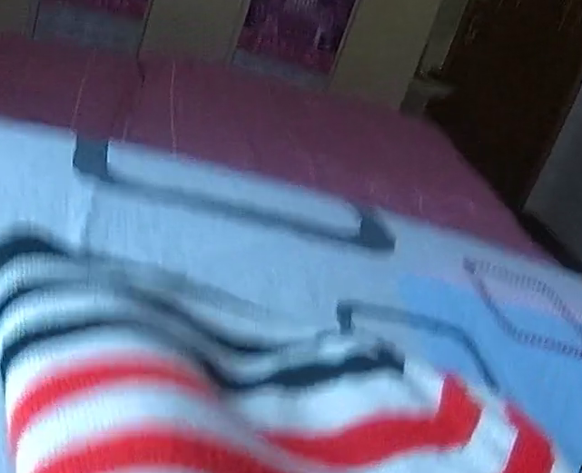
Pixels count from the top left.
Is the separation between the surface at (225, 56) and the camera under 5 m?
yes
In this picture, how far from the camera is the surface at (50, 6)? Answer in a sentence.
It's roughly 2.3 m from the lens.
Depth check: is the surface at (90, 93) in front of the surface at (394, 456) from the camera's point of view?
no
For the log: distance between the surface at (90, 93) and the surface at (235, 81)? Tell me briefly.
Estimated: 0.5 m.
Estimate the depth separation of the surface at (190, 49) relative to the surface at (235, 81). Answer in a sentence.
Depth difference is 0.6 m.
